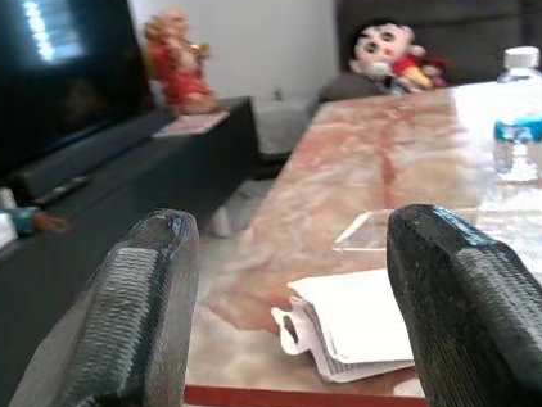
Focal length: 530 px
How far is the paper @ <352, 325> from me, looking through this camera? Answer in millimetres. Its depth is about 350 millimetres.
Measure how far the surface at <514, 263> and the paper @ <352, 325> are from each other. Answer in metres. The distance is about 0.289 metres.
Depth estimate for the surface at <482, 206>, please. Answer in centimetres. 51.7 centimetres, roughly.
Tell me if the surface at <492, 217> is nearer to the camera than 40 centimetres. no
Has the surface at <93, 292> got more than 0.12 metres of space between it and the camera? no
